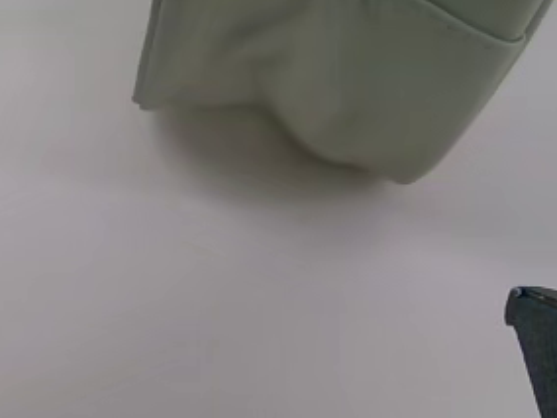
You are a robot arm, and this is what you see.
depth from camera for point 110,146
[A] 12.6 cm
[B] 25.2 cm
[B]
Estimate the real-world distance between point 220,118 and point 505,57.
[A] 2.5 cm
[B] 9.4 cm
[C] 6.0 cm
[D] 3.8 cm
[B]
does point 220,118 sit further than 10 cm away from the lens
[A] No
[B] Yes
[B]
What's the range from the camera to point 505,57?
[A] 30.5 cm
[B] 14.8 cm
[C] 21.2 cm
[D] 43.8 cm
[C]
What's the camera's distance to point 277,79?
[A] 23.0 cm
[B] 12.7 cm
[A]
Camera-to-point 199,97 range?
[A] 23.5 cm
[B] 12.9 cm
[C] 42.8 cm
[A]
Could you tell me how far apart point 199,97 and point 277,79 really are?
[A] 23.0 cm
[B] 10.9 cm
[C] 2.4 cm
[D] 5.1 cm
[C]
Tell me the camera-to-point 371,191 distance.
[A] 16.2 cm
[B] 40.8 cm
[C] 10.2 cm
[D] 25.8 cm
[D]
